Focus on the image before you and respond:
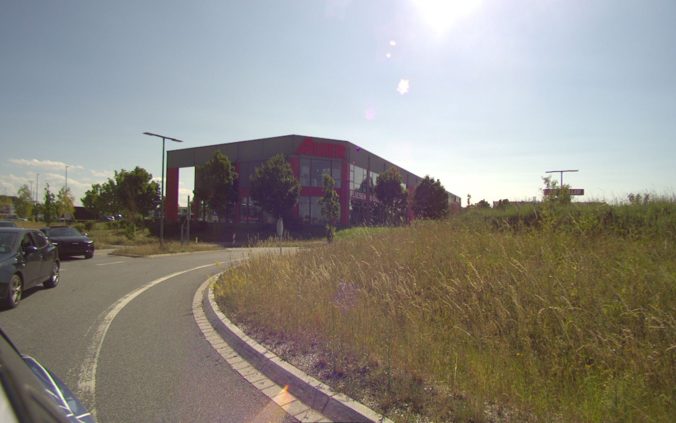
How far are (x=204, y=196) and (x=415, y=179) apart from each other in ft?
160

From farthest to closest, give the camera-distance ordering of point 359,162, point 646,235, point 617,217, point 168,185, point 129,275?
point 168,185 > point 359,162 > point 129,275 > point 617,217 > point 646,235

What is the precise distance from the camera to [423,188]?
58.6 metres

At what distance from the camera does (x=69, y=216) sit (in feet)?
206

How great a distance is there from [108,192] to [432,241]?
47.7 metres

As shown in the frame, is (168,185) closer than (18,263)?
No

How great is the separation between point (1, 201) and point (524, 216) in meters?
89.2

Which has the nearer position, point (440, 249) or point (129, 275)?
point (440, 249)

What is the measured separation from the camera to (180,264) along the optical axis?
1455 centimetres

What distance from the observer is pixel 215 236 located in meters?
38.7

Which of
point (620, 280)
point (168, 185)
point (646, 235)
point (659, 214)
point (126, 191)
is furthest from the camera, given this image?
point (168, 185)

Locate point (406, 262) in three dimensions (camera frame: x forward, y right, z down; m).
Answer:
(7.61, 1.61, 1.10)

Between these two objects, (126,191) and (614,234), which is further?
(126,191)

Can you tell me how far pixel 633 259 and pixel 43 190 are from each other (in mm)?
52663

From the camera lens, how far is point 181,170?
172ft

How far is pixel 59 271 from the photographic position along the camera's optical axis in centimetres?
904

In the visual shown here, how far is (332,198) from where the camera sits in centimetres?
3103

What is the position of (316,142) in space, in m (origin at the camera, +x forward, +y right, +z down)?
(43.83, -2.05, -8.19)

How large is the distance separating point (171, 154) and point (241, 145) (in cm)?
1377

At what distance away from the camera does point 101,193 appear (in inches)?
1771

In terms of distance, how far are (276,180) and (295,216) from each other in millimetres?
8496

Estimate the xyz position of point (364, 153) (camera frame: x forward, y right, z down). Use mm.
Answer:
(50596, 4604, -8015)

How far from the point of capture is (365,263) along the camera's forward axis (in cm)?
804
